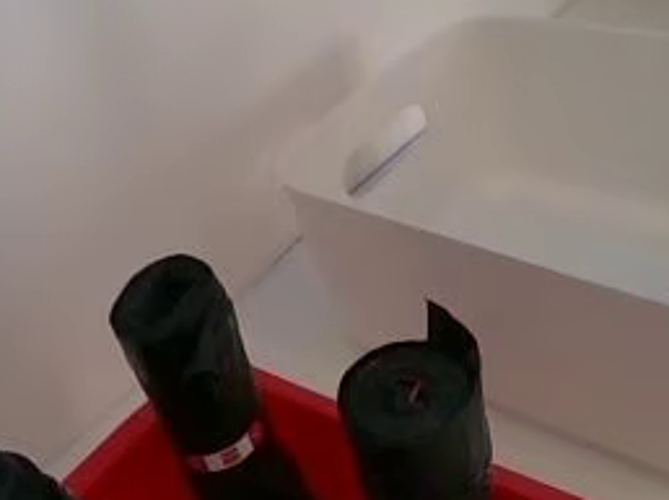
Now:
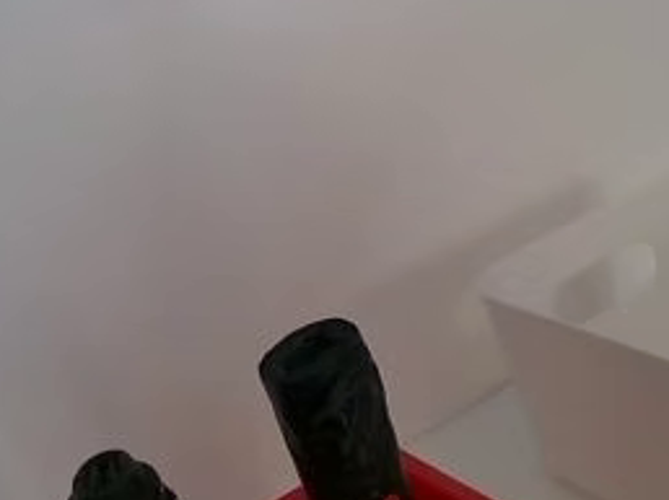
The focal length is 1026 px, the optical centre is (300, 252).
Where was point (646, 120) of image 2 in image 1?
out of view
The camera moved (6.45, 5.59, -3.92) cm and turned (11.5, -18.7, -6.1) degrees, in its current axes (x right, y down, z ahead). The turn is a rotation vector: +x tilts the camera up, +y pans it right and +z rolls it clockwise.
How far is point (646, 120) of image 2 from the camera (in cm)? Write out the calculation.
Match in image 1: out of view, so can't triangulate
Depth ≈ 68.7 cm
